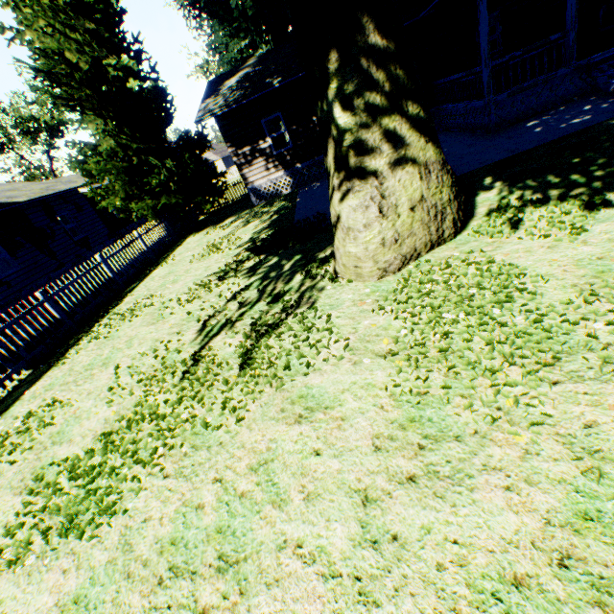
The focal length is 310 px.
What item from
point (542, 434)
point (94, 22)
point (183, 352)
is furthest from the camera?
point (94, 22)

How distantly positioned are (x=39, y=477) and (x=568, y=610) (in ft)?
18.7

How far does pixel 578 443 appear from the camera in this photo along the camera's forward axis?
2.25 meters

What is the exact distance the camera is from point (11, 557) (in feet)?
10.8

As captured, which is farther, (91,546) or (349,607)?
(91,546)

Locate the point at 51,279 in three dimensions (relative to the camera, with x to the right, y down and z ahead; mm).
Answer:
(-13364, -1429, 16047)

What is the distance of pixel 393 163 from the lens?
16.0 ft

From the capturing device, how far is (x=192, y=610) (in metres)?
2.28

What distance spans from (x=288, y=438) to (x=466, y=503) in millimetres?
1698

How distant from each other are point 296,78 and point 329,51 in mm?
11789

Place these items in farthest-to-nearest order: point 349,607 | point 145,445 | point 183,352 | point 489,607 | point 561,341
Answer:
1. point 183,352
2. point 145,445
3. point 561,341
4. point 349,607
5. point 489,607

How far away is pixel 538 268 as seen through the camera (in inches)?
158

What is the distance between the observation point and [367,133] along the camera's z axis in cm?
473

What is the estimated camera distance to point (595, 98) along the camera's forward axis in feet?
31.7

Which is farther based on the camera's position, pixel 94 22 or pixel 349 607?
pixel 94 22

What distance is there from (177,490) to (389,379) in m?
2.54

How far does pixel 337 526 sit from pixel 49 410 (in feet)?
19.9

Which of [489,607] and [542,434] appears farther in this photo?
[542,434]

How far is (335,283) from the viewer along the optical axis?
5.78m

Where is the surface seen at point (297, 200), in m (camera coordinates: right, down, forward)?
(-0.41, -4.73, 13.71)

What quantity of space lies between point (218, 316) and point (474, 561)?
222 inches

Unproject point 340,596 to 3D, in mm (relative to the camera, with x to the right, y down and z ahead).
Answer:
(220, 1919, 2037)

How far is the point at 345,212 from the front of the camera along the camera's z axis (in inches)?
206
